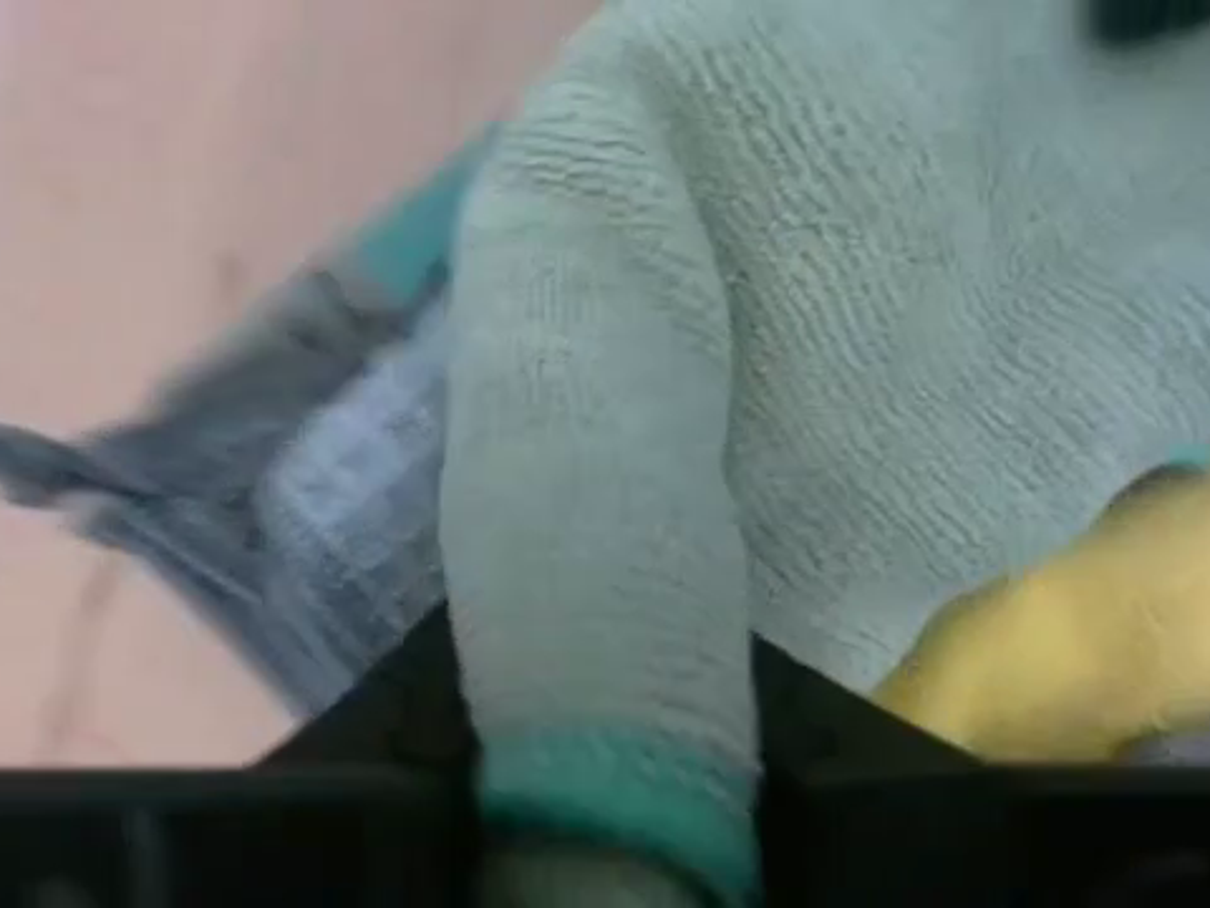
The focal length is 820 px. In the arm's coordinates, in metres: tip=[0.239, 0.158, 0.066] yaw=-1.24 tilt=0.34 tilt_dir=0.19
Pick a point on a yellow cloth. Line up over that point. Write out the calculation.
Yellow cloth: pixel (1097, 651)
Going straight down, the gripper lands at: (565, 605)
Error right in the image ≈ 0.082 m
Error up in the image ≈ -0.010 m
Image right, in the arm's axes = (cos(yaw), sin(yaw)) = (cos(-1.24), sin(-1.24)) = (0.325, -0.946)
Image up, in the arm's axes = (-sin(yaw), cos(yaw)) = (0.946, 0.325)
Move = error right × image right + error up × image up = 0.082 × (0.325, -0.946) + (-0.010) × (0.946, 0.325) = (0.017, -0.081) m
New position = tip + move = (0.239, 0.158) + (0.017, -0.081) = (0.256, 0.077) m
Length of the move = √(0.017² + (-0.081)²) = 0.083 m
Already lined up (within 0.02 m)? 0.083 ≥ 0.02, so no
